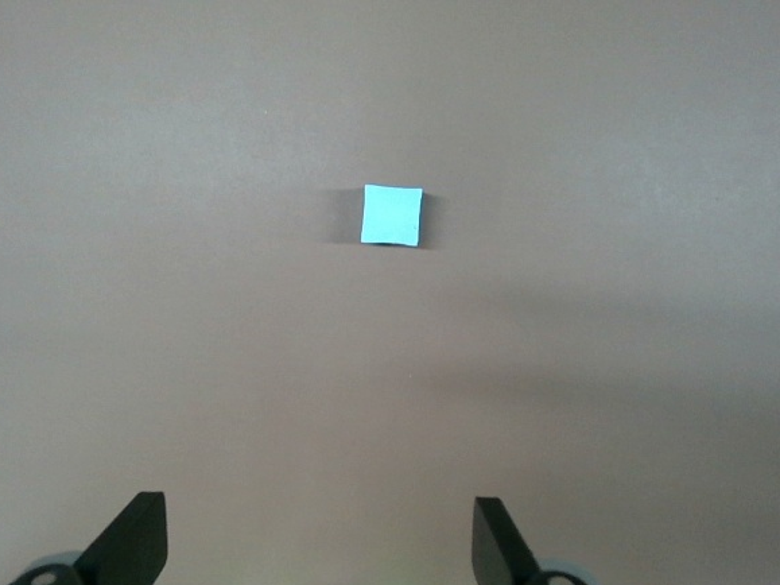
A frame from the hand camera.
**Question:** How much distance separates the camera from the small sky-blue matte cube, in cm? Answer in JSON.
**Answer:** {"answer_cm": 53.8}

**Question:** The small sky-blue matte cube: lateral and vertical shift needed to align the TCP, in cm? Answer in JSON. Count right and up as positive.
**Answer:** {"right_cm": 5.0, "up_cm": 15.3}

